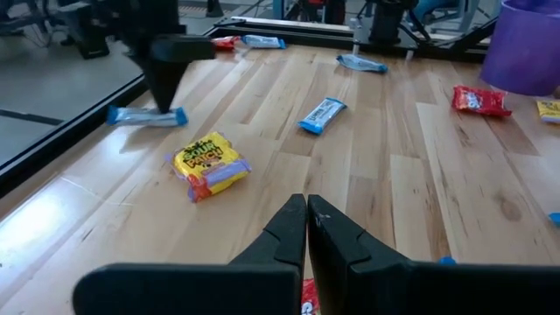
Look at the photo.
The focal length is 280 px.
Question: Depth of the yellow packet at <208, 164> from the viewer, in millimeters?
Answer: approx. 281 mm

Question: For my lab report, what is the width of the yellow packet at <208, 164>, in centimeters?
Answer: approx. 5.9 cm

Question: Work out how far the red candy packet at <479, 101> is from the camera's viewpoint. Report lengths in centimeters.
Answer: approx. 41.4 cm

